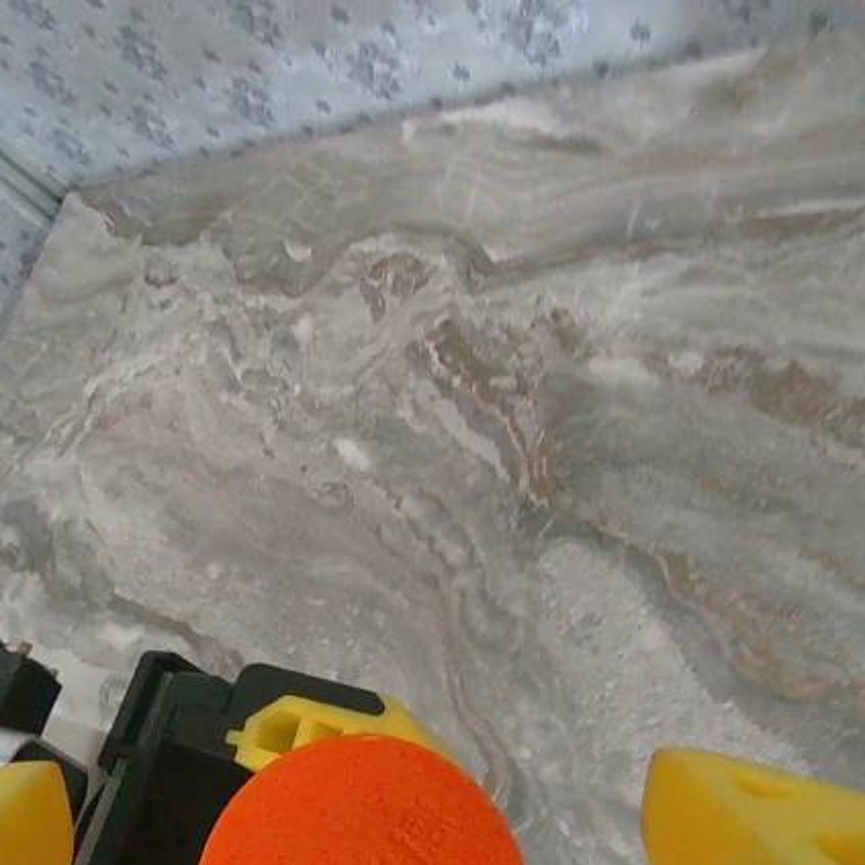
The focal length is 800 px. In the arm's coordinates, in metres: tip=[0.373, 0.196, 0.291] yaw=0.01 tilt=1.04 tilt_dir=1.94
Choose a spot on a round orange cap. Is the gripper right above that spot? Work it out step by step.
Round orange cap: pixel (358, 863)
Spot straight below the gripper: (465, 818)
Offset right in the picture ≈ -0.014 m
Offset up in the picture ≈ -0.006 m
Picture right, in the arm's axes = (cos(yaw), sin(yaw)) = (cos(0.01), sin(0.01)) = (1.000, 0.010)
Picture up, in the arm's axes = (-sin(yaw), cos(yaw)) = (-0.010, 1.000)
Move = offset right × picture right + offset up × picture up = -0.014 × (1.000, 0.010) + (-0.006) × (-0.010, 1.000) = (-0.014, -0.006) m
Goal = tip + move = (0.373, 0.196) + (-0.014, -0.006) = (0.359, 0.190) m
Length of the move = √((-0.014)² + (-0.006)²) = 0.015 m
Lined up (within 0.02 m)? 0.015 < 0.02, so yes
